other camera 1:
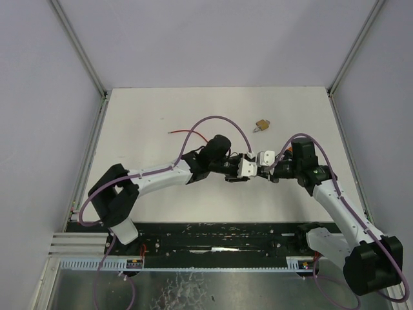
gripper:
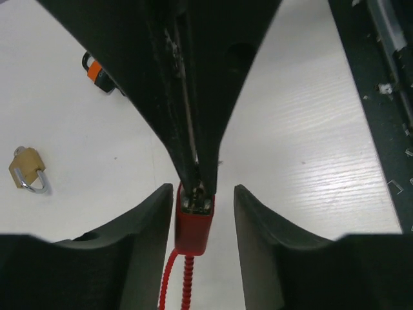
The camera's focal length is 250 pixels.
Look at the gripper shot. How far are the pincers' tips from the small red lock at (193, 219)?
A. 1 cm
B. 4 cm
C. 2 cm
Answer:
B
